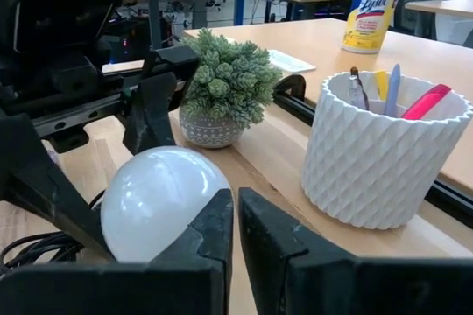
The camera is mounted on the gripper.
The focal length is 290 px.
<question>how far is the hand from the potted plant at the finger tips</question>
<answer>My estimate: 9.1 in.</answer>
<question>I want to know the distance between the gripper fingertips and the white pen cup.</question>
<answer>Distance is 6.5 in.</answer>
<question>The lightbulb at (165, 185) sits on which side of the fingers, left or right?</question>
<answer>Left, judging by the image.</answer>
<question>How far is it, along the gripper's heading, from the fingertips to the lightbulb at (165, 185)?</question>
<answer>It's 0.7 in.</answer>
